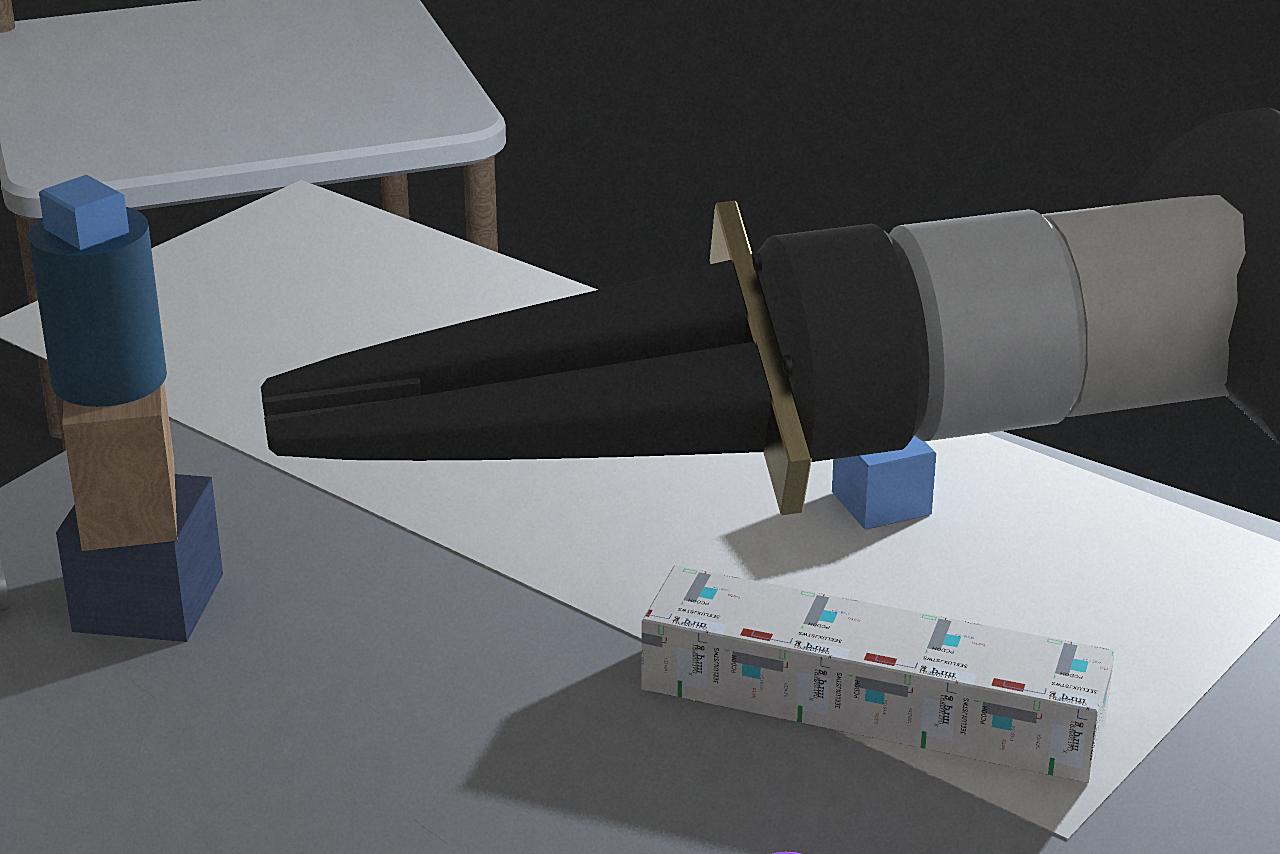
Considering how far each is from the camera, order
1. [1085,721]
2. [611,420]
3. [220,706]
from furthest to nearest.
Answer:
[220,706] > [1085,721] > [611,420]

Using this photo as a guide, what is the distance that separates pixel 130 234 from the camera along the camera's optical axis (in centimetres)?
94.4

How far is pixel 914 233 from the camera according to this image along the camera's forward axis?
58.0cm

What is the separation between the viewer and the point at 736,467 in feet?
3.74

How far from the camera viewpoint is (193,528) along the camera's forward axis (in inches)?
39.93

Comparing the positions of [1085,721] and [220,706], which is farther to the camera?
[220,706]

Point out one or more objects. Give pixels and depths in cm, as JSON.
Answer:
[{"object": "box", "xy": [878, 671], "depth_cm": 93.7}]

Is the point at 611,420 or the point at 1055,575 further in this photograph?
the point at 1055,575

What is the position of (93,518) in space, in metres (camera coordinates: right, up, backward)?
(-0.235, -0.039, -0.976)

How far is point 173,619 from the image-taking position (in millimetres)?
1011

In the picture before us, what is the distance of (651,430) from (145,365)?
451mm

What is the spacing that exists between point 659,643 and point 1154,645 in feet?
0.74

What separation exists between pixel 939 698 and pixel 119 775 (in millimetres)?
339

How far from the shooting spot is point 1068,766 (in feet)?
3.05

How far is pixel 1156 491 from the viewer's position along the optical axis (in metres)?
1.12

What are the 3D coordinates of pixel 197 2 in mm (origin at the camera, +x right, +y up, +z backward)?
(-444, 426, -2278)

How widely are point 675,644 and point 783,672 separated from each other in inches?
1.88

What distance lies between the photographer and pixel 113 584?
1.01 m
